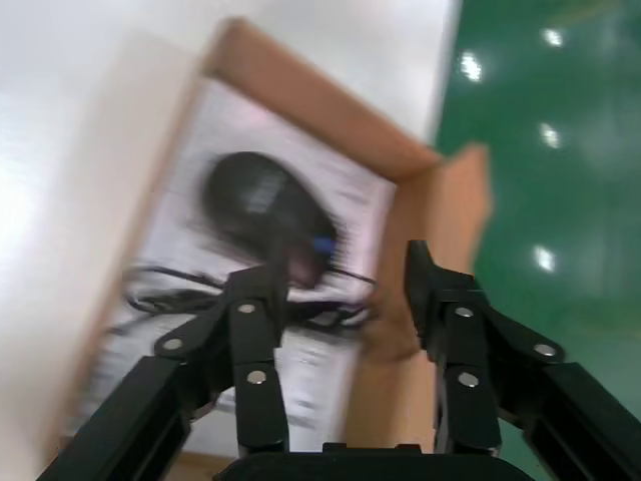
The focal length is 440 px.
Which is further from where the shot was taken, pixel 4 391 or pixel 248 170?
pixel 248 170

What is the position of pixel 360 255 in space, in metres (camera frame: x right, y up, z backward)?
(0.031, -0.012, -0.347)

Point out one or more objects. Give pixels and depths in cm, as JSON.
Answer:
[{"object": "mouse", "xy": [259, 205], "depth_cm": 29.5}]

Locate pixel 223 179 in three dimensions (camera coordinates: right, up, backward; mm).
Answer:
(-64, 40, -289)

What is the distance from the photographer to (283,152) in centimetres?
32.6

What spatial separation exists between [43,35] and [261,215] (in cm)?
16.6

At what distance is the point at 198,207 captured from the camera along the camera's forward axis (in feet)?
0.938

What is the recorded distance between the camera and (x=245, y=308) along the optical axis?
4.88 inches

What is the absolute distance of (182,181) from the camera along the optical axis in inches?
11.15

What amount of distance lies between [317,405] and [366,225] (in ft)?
0.466

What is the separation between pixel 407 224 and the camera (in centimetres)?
34.5

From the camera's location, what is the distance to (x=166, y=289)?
26.8 centimetres

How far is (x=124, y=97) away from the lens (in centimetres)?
27.6

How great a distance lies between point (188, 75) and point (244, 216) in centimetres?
10.6

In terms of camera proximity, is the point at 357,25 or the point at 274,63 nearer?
the point at 274,63

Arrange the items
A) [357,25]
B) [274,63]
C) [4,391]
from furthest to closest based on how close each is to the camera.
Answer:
[357,25], [274,63], [4,391]

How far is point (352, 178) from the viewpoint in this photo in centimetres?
35.5

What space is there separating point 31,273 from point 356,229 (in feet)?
0.715
